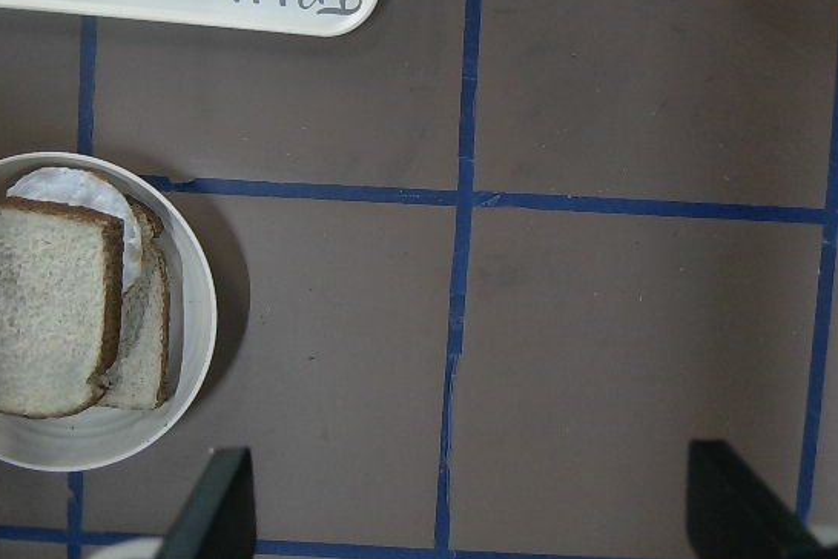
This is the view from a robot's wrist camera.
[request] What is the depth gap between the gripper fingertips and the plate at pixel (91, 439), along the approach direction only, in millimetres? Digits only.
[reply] 289
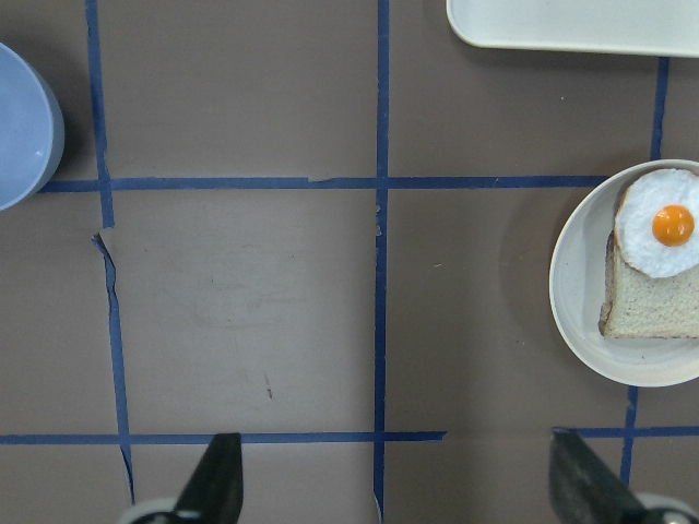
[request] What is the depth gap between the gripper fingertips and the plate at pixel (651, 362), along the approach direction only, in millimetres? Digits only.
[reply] 301
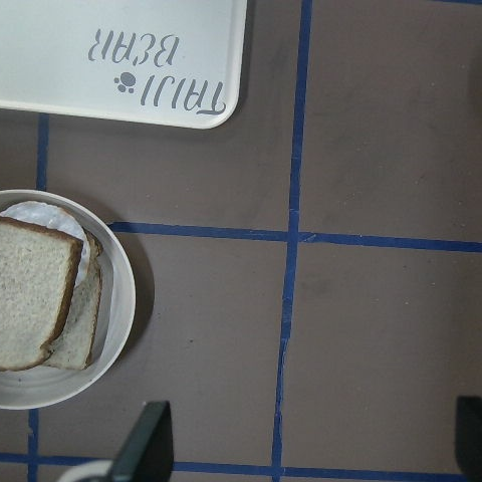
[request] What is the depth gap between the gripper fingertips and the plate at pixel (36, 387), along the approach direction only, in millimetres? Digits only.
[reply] 284
